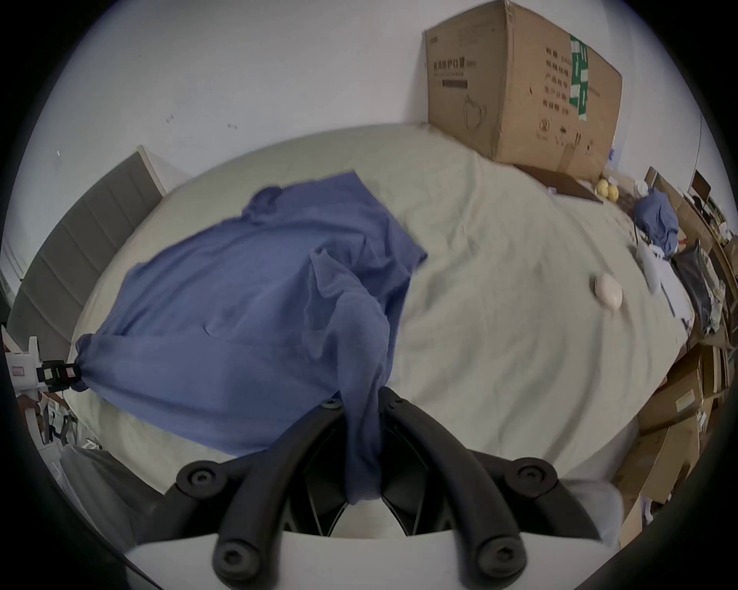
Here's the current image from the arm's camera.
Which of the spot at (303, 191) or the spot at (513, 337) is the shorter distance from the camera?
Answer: The spot at (513, 337).
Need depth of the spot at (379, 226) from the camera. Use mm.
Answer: 273 mm.
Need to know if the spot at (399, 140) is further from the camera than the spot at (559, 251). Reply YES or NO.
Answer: YES.
